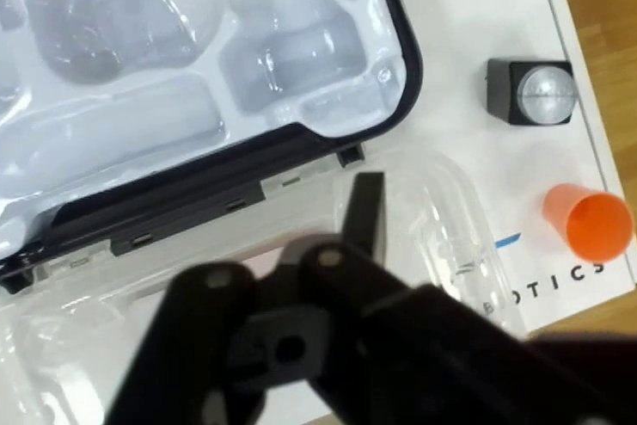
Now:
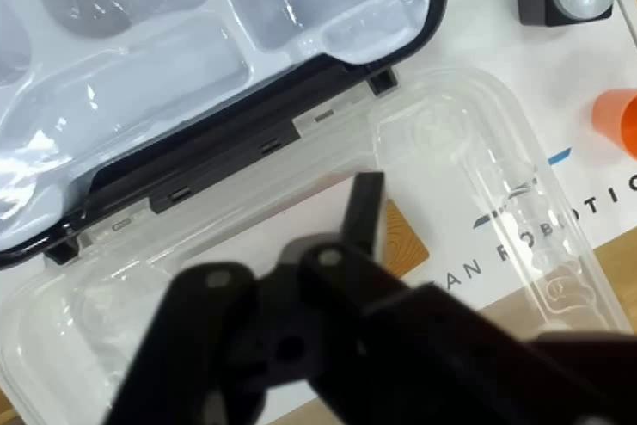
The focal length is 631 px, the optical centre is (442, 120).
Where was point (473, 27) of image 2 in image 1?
[441, 109]
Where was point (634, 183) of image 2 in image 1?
[576, 273]
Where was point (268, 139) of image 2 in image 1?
[235, 197]
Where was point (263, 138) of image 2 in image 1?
[230, 195]
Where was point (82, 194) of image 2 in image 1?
[44, 227]
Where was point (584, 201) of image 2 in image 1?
[526, 285]
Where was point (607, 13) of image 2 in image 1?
[566, 120]
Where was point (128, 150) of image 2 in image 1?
[96, 192]
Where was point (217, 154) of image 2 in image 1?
[182, 206]
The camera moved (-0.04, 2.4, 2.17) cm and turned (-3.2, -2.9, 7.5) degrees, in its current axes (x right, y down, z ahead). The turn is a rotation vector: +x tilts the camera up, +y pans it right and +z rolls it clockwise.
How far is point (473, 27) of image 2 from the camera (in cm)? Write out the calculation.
Same point in image 1: (441, 109)
Lens distortion: small
Without the rotation = (441, 109) rotated by (3.2, 2.9, -7.5) degrees = (469, 72)
Shift in y = 72 − 27 = 45 px
Pixels from centre = 72 − 120 = -48 px
Depth = (focal length × move down − pixels from centre × move ahead) / shift = (631 × 2.4 − (-48) × 2.17) / 45 = (1514.4 − (-104.16)) / 45 = 1618.56 / 45 = 36.0 cm
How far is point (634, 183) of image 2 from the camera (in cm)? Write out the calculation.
Same point in image 1: (576, 273)
Lens distortion: small
Without the rotation = (576, 273) rotated by (3.2, 2.9, -7.5) degrees = (625, 217)
Shift in y = 217 − 183 = 34 px
Pixels from centre = 217 − 120 = 97 px
Depth = (focal length × move down − pixels from centre × move ahead) / shift = (631 × 2.4 − 97 × 2.17) / 34 = (1514.4 − 210.49) / 34 = 1303.91 / 34 = 38.4 cm
